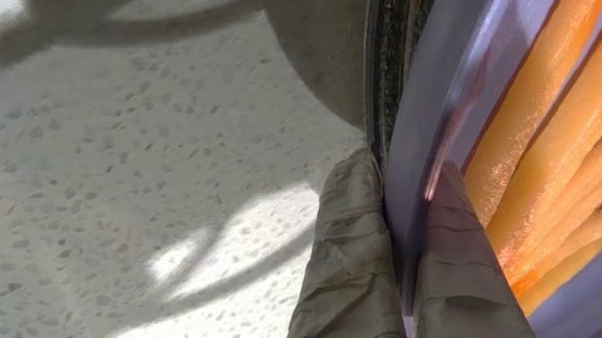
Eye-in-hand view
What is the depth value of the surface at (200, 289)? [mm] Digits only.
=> 200
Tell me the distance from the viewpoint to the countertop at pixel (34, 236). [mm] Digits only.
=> 156
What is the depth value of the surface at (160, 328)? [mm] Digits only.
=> 199
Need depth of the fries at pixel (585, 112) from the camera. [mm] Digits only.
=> 148
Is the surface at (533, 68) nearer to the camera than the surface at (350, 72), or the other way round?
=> surface at (533, 68)
